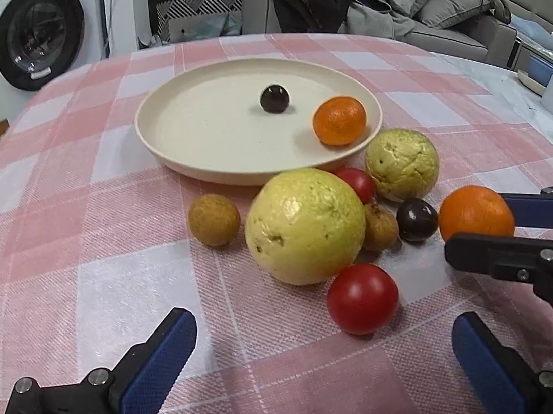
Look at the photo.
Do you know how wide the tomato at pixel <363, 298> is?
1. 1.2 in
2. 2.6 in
1. 1.2 in
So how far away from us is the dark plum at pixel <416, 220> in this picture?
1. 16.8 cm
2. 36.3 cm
1. 16.8 cm
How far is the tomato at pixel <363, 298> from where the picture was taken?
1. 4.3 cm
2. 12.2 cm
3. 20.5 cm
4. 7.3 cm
2. 12.2 cm
